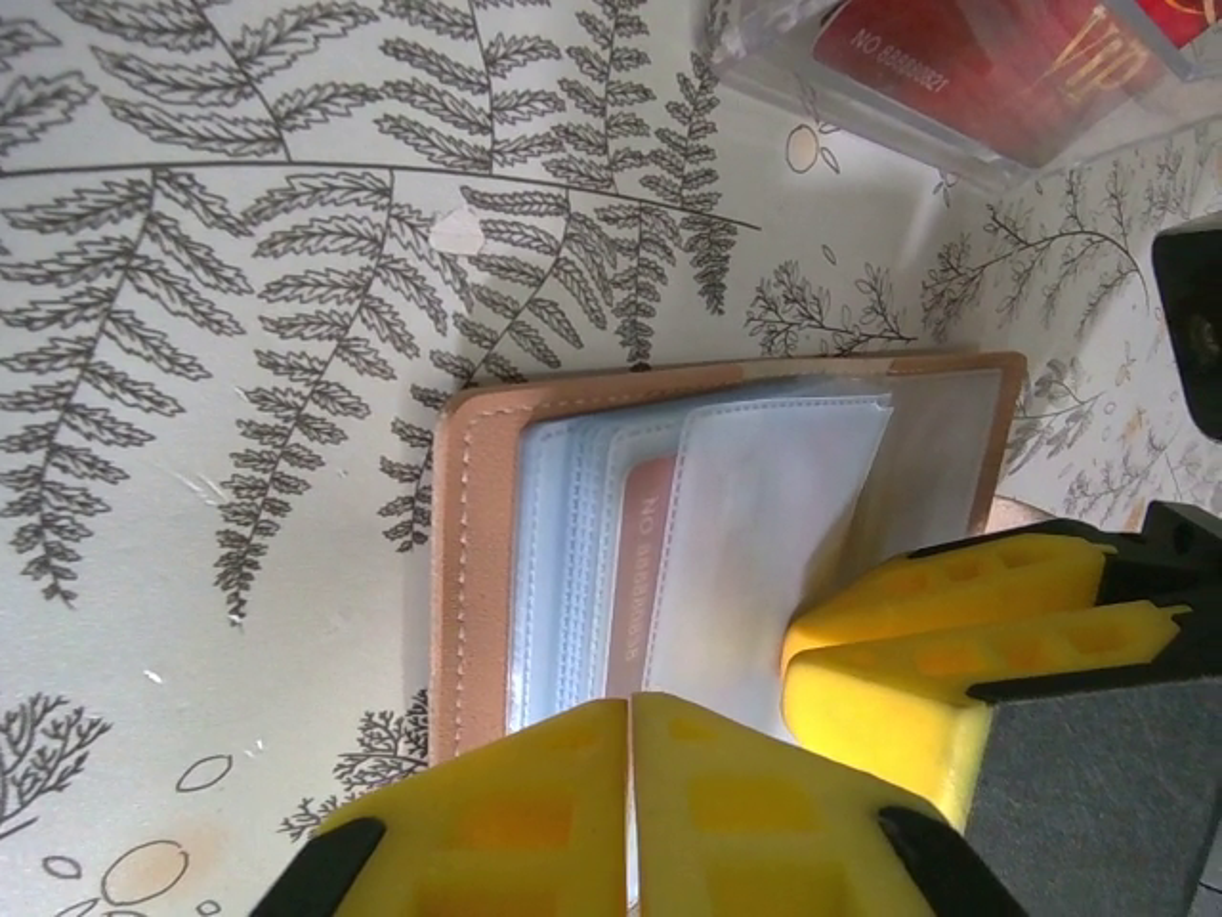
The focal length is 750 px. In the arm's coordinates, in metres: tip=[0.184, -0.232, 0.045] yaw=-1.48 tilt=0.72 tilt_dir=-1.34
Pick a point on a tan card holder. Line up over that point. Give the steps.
Tan card holder: pixel (485, 419)
Spot straight below the gripper: (513, 640)
Offset right in the picture ≈ -0.002 m
Offset up in the picture ≈ 0.035 m
Picture right, in the arm's axes = (cos(yaw), sin(yaw)) = (cos(-1.48), sin(-1.48)) = (0.091, -0.996)
Picture up, in the arm's axes = (-sin(yaw), cos(yaw)) = (0.996, 0.091)
Move = offset right · picture right + offset up · picture up = -0.002 · (0.091, -0.996) + 0.035 · (0.996, 0.091) = (0.035, 0.005) m
New position = tip + move = (0.184, -0.232) + (0.035, 0.005) = (0.219, -0.227) m
Length of the move = √(0.035² + 0.005²) = 0.035 m
Lined up before moving (within 0.02 m)? 0.035 ≥ 0.02, so no
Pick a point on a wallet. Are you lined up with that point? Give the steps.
Wallet: pixel (948, 402)
Spot straight below the gripper: (513, 640)
Offset right in the picture ≈ 0.120 m
Offset up in the picture ≈ 0.014 m
Picture right, in the arm's axes = (cos(yaw), sin(yaw)) = (cos(-1.48), sin(-1.48)) = (0.091, -0.996)
Picture up, in the arm's axes = (-sin(yaw), cos(yaw)) = (0.996, 0.091)
Move = offset right · picture right + offset up · picture up = 0.120 · (0.091, -0.996) + 0.014 · (0.996, 0.091) = (0.025, -0.118) m
New position = tip + move = (0.184, -0.232) + (0.025, -0.118) = (0.209, -0.350) m
Length of the move = √(0.025² + (-0.118)²) = 0.121 m
Lined up (within 0.02 m)? 0.121 ≥ 0.02, so no
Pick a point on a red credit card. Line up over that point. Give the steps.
Red credit card: pixel (1016, 75)
Spot straight below the gripper: (513, 640)
Offset right in the picture ≈ 0.098 m
Offset up in the picture ≈ 0.081 m
Picture right, in the arm's axes = (cos(yaw), sin(yaw)) = (cos(-1.48), sin(-1.48)) = (0.091, -0.996)
Picture up, in the arm's axes = (-sin(yaw), cos(yaw)) = (0.996, 0.091)
Move = offset right · picture right + offset up · picture up = 0.098 · (0.091, -0.996) + 0.081 · (0.996, 0.091) = (0.090, -0.090) m
New position = tip + move = (0.184, -0.232) + (0.090, -0.090) = (0.274, -0.322) m
Length of the move = √(0.090² + (-0.090)²) = 0.127 m
Lined up before moving (within 0.02 m)? 0.127 ≥ 0.02, so no
